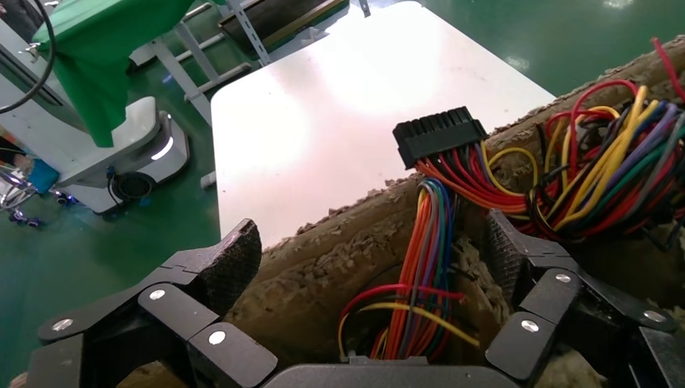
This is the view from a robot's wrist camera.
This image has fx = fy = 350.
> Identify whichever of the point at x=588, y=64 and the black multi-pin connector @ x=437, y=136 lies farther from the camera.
the point at x=588, y=64
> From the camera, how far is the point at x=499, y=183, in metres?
0.181 metres
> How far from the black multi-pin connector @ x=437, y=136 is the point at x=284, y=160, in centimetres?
52.2 centimetres
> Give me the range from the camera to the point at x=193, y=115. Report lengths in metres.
2.228 metres
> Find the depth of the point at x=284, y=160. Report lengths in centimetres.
66.0 centimetres
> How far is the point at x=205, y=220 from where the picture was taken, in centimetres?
159.2 centimetres
